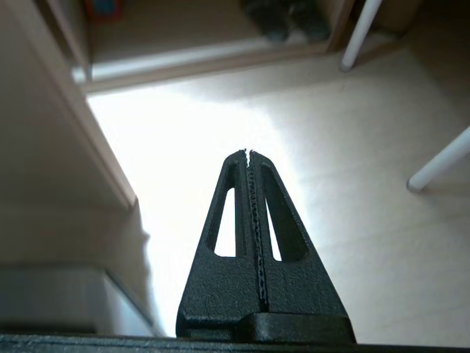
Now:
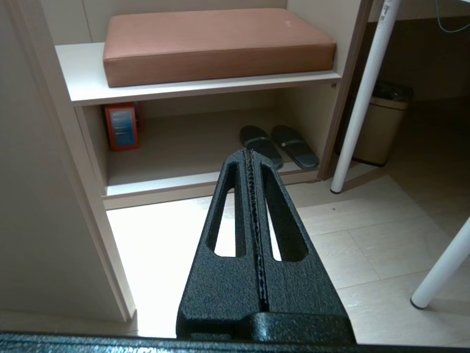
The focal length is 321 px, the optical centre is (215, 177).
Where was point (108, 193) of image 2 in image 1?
[92, 74]
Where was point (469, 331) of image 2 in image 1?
[457, 210]
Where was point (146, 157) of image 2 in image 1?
[131, 28]
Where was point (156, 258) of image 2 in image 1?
[153, 145]
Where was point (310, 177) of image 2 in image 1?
[319, 50]
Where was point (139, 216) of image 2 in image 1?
[131, 100]
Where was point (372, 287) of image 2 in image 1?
[371, 171]
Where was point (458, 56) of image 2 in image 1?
out of view
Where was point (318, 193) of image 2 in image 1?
[327, 69]
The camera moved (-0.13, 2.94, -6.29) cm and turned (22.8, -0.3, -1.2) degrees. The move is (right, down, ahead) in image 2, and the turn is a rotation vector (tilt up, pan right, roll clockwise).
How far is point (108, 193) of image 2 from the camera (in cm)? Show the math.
In image 1: (92, 74)
Lens distortion: small
Without the rotation = (92, 74) rotated by (-22.8, 0.3, 1.2) degrees = (100, 203)
Disparity in y = 203 - 193 = 10 px
Pixels from centre = 203 - 177 = 26 px
Depth = (focal length · move down - pixels from centre · move ahead) / disparity = (321 · 2.94 - 26 · (-6.29)) / 10 = (943.74 - (-163.54)) / 10 = 1107.28 / 10 = 110.7 cm
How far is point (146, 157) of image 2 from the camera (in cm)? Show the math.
In image 1: (131, 28)
Lens distortion: small
Without the rotation = (131, 28) rotated by (-22.8, 0.3, 1.2) degrees = (142, 164)
Disparity in y = 164 - 157 = 7 px, too small to triangulate
Depth by eye ≈ 125.3 cm
